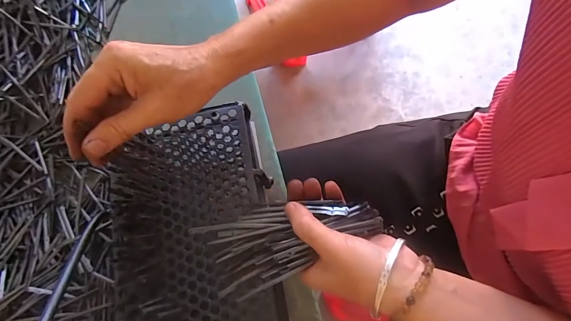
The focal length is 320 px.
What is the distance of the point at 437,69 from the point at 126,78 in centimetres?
114.3

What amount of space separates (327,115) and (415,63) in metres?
0.372

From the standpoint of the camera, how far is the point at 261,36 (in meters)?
0.262

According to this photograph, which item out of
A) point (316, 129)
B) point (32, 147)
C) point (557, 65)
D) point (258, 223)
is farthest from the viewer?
point (316, 129)

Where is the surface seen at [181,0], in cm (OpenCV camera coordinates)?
(-16.4, -25.1, 49.9)

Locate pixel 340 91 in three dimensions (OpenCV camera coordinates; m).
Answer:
(0.188, -0.237, 1.089)

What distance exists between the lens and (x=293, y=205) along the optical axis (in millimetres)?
273

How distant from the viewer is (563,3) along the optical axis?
19.1cm

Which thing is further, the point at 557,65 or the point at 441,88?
the point at 441,88

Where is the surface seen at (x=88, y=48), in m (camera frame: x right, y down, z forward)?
(-0.288, -0.163, 0.463)

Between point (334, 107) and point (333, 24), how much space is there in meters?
0.800

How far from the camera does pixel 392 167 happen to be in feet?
1.421

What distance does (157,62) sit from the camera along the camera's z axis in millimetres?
229

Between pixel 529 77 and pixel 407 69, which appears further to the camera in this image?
pixel 407 69

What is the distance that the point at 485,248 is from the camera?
1.077ft

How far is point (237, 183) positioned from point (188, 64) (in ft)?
0.377

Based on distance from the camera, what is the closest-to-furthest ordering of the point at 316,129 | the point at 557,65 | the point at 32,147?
the point at 557,65 → the point at 32,147 → the point at 316,129

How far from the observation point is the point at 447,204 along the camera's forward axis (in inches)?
14.51

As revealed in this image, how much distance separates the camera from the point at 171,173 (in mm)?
312

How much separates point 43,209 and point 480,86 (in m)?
1.251

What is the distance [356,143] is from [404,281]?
10.27 inches

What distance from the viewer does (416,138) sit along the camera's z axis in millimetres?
430
